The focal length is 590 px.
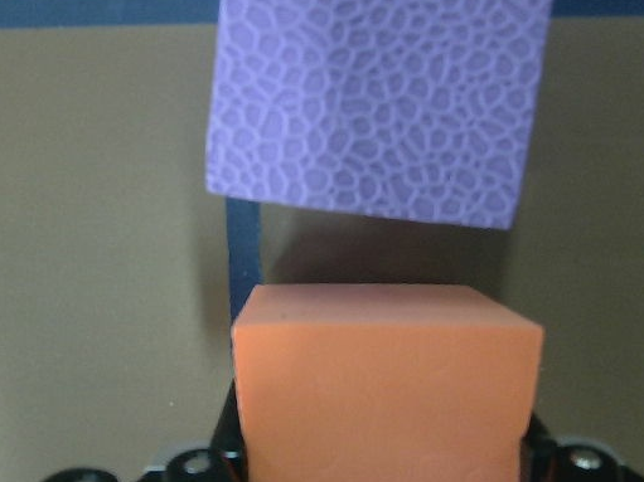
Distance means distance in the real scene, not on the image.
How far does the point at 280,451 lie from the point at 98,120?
0.11 meters

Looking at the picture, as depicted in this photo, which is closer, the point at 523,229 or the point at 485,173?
the point at 485,173

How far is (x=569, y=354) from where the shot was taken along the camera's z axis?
0.591 ft

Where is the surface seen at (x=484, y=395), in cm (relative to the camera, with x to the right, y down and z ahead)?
(3.3, 3.1, 11.7)

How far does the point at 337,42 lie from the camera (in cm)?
10.6

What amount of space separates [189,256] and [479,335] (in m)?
0.10

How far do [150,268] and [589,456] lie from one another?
128 millimetres

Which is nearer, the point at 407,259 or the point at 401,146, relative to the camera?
the point at 401,146

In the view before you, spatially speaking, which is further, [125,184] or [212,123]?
[125,184]

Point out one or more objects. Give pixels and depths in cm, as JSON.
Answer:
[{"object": "purple block", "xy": [382, 89], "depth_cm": 10.7}, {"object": "orange block", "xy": [388, 429], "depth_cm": 11.7}]

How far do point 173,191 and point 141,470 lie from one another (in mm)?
90

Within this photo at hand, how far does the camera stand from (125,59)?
0.17 m

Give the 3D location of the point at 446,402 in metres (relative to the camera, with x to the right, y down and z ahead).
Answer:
(0.025, 0.032, 0.117)

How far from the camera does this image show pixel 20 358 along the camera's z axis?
0.601 ft

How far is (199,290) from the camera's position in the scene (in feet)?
0.59

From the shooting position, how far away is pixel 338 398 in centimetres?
11.6

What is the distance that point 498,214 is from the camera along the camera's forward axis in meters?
0.11

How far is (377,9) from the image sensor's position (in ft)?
0.34
